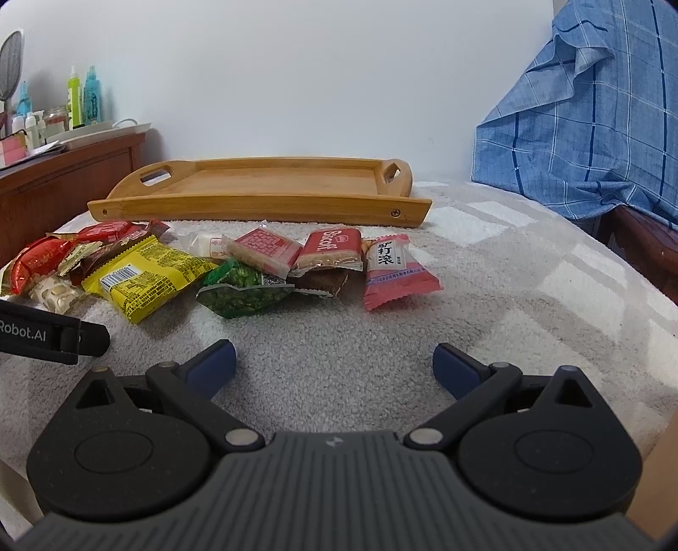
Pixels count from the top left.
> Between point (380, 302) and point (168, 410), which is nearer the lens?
point (168, 410)
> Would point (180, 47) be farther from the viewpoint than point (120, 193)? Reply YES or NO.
YES
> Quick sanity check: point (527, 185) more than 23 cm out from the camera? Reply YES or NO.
YES
